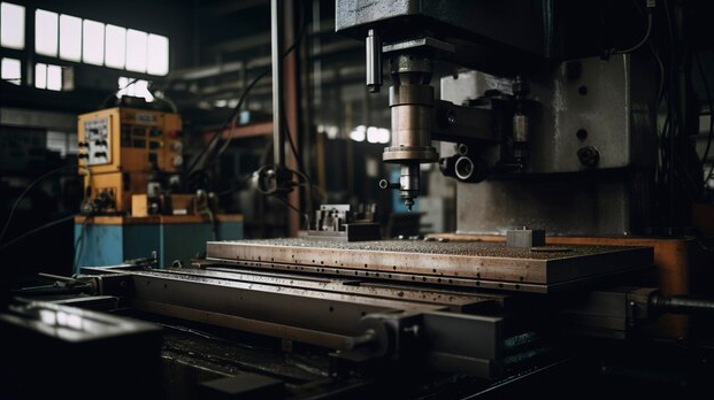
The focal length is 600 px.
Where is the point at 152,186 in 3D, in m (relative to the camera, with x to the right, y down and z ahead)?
(-1.11, -0.07, 3.24)

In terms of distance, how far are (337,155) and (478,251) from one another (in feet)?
16.3

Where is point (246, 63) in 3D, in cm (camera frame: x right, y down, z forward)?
(-116, -143, 630)

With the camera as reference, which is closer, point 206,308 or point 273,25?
point 206,308

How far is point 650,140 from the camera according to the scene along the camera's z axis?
61.6 inches

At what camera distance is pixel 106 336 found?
2.12ft

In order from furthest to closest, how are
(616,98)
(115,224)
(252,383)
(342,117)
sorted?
(342,117) → (115,224) → (616,98) → (252,383)

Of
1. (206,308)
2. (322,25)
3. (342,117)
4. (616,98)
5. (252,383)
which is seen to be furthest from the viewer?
(342,117)

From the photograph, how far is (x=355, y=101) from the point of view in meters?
9.40

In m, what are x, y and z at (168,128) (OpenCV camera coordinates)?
(-1.14, -0.43, 3.61)

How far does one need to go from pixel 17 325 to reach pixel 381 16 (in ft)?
2.73

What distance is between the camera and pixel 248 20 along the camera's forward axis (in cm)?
851

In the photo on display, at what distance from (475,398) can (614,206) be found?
32.1 inches

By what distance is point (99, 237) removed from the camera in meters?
3.20

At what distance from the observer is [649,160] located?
156cm

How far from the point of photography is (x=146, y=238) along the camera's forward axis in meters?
3.15

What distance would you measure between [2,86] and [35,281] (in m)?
2.54

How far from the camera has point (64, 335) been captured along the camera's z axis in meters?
0.66

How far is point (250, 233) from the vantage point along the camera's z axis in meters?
5.26

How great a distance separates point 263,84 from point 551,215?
6.08 m

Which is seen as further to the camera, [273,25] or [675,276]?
[273,25]

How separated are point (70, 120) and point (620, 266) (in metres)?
7.06

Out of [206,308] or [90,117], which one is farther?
[90,117]
